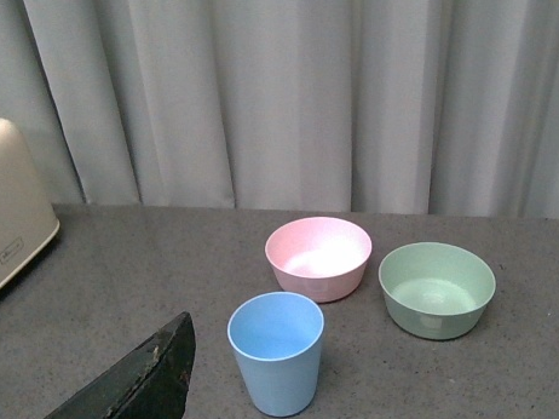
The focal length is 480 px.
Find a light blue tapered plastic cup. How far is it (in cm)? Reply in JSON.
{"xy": [276, 327], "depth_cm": 42.8}
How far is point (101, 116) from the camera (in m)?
0.633
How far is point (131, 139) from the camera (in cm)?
67.9
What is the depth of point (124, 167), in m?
0.689
